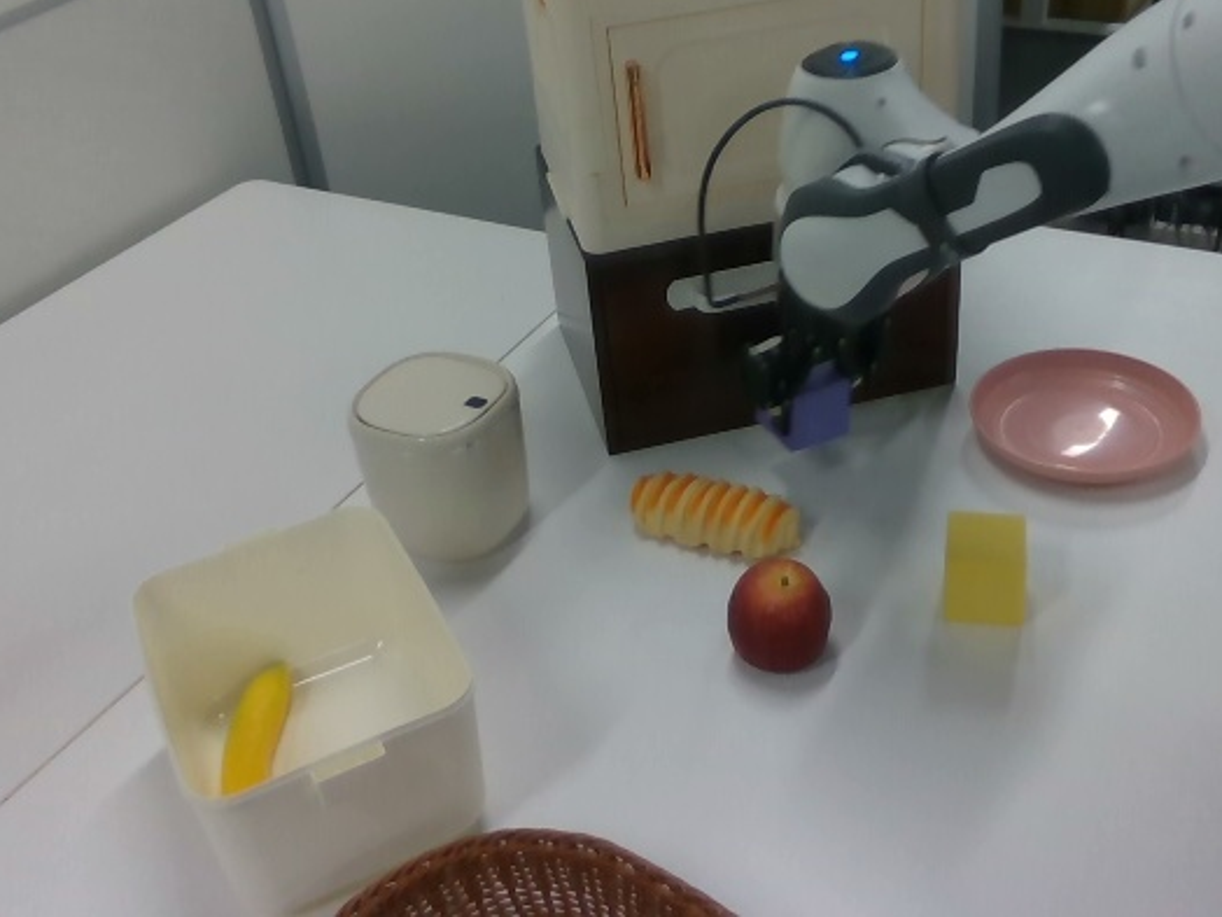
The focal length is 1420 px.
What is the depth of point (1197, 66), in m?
0.748
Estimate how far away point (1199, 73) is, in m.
0.747
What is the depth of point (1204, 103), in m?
0.751
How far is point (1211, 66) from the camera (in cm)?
74.1
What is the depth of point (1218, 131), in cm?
75.7
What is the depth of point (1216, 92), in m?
0.743
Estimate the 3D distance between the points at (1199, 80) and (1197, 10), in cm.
3.8
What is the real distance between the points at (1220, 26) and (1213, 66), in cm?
2.0
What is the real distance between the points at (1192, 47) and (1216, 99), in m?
0.030
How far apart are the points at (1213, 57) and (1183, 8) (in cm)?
4.1
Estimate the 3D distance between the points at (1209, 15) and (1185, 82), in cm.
3.6
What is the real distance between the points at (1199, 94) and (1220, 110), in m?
0.014
